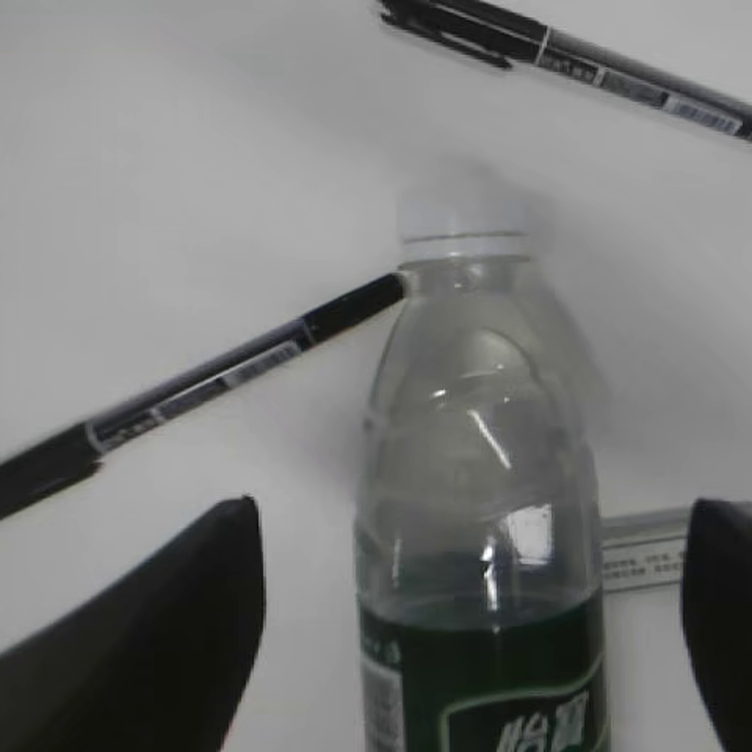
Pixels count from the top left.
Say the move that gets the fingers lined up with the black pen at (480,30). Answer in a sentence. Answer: Getting the TCP in line with the black pen at (480,30) takes 4 mm right and 77 mm up.
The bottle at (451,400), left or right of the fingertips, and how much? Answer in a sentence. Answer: The lateral offset of the bottle at (451,400) from the gripper fingertips is 4 mm left.
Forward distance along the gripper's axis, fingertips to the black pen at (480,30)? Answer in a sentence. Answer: Moving straight along its axis, the tool tip reaches the level of the black pen at (480,30) after 127 mm.
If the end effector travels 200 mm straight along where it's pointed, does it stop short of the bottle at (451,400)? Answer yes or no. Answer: No.
